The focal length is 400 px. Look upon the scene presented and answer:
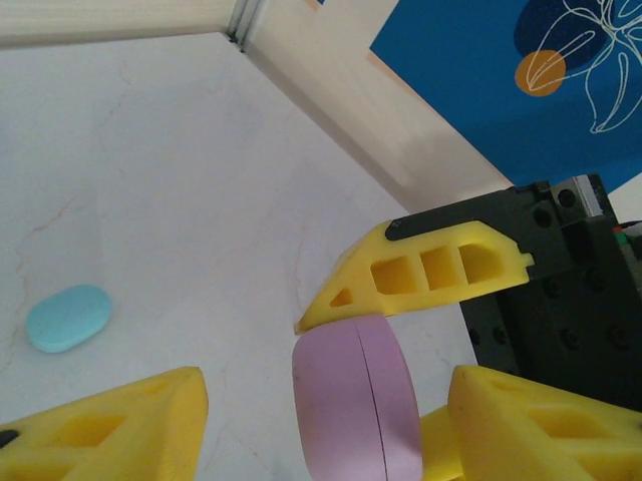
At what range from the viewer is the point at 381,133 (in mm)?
704

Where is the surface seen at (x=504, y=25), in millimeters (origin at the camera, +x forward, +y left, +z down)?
(538, -251, -294)

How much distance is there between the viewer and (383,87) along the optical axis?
26.25 inches

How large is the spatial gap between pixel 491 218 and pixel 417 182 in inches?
24.38

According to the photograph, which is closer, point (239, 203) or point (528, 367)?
point (528, 367)

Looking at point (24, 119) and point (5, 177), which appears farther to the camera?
point (24, 119)

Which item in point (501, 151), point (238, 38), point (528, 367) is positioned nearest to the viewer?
point (528, 367)

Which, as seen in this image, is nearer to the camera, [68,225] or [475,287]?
[475,287]

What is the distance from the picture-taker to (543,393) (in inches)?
2.93

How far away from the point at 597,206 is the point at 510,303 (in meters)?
0.043

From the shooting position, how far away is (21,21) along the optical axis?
1.536 feet

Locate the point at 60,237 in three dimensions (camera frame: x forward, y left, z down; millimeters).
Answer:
(358, 239, 0)

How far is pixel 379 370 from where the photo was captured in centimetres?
9.2

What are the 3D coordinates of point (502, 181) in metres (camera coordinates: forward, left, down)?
(0.628, -0.288, -0.090)

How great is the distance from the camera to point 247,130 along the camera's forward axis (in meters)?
0.577

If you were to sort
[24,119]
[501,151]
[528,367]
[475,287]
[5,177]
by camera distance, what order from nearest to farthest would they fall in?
[475,287] < [528,367] < [5,177] < [24,119] < [501,151]

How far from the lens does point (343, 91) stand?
2.330ft

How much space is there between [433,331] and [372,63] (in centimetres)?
44.4

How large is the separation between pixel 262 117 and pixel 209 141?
12.2 cm

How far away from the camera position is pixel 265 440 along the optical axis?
0.343 m

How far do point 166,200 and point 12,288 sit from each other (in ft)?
0.543

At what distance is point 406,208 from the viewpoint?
0.718m

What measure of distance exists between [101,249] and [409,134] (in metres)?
0.509
